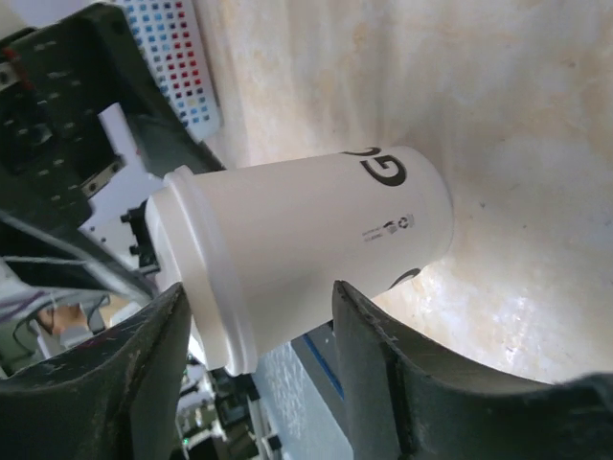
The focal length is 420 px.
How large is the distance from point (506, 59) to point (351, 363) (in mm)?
110

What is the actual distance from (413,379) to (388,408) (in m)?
0.02

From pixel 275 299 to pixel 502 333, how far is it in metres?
0.10

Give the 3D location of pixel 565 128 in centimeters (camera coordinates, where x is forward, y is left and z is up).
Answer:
(13.0, -7.8, 3.0)

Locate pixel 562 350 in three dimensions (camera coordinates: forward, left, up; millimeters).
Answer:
(155, -92, -43)

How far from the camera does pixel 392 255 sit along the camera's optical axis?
6.62 inches

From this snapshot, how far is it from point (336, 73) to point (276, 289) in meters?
0.15

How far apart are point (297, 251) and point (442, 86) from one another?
9.0 cm

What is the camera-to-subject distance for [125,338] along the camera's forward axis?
0.09m

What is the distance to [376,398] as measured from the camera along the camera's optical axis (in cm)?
9.5

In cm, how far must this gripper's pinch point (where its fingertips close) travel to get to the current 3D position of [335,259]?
2.8

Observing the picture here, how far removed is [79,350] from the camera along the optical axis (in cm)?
8.3

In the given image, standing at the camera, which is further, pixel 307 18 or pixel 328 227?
pixel 307 18

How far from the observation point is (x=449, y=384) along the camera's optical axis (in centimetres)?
6.4

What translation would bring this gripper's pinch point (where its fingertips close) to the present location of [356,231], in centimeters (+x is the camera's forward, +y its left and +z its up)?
(0.8, -3.4, 2.1)

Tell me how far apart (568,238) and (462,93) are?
0.210ft

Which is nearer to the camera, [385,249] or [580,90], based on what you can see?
[580,90]

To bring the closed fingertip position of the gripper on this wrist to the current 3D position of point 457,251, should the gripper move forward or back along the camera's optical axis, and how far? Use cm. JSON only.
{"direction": "forward", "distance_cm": 4.3}

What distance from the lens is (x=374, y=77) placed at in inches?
8.14

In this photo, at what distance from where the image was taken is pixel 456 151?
17.3 centimetres

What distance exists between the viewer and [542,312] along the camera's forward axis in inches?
6.24

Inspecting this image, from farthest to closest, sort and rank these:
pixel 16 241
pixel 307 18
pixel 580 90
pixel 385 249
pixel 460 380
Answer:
1. pixel 307 18
2. pixel 16 241
3. pixel 385 249
4. pixel 580 90
5. pixel 460 380

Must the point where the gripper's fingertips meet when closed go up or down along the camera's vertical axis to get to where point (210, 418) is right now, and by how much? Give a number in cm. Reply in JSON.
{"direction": "down", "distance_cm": 149.2}

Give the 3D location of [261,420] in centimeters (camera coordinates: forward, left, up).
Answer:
(89.8, 10.1, -41.8)

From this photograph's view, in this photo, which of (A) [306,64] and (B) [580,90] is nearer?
(B) [580,90]

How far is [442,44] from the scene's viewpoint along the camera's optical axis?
16.2cm

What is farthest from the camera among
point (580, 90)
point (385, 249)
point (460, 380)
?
point (385, 249)
